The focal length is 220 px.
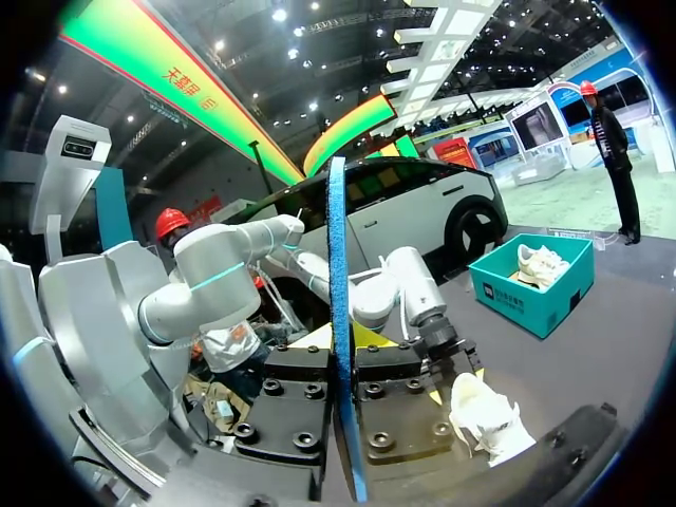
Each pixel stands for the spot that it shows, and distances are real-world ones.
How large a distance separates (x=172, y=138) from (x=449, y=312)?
7.12 meters

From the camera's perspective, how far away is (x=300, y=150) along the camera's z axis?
6.83m

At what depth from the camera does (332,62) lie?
449.8 cm

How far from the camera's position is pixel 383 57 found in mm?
4669

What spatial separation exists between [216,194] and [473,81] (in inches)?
386.48

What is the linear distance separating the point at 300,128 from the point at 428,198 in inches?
218.70

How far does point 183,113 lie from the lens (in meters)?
3.91

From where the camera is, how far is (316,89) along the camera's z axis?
5240 millimetres

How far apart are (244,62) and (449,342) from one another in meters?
6.05

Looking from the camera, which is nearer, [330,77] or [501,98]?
[330,77]

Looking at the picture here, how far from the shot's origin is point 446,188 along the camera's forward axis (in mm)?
2584

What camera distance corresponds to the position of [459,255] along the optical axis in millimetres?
2675

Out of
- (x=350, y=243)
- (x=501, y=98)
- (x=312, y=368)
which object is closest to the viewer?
(x=312, y=368)

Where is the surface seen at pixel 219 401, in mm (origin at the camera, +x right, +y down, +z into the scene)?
(-950, 1221, 1202)

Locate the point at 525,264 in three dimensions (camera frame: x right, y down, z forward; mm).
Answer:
(619, 72, 570)

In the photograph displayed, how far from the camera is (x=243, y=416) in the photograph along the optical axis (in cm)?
115.4

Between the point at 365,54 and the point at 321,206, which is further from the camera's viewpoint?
the point at 365,54
